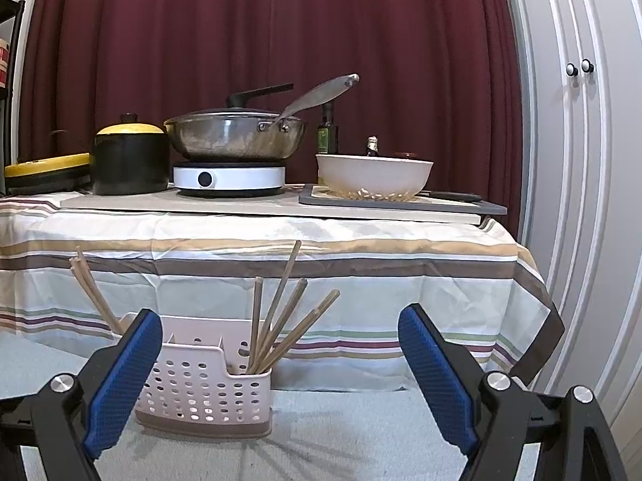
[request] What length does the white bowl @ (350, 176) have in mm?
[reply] 211
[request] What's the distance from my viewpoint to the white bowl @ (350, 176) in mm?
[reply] 584
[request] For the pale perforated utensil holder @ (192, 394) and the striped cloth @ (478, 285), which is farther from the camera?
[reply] striped cloth
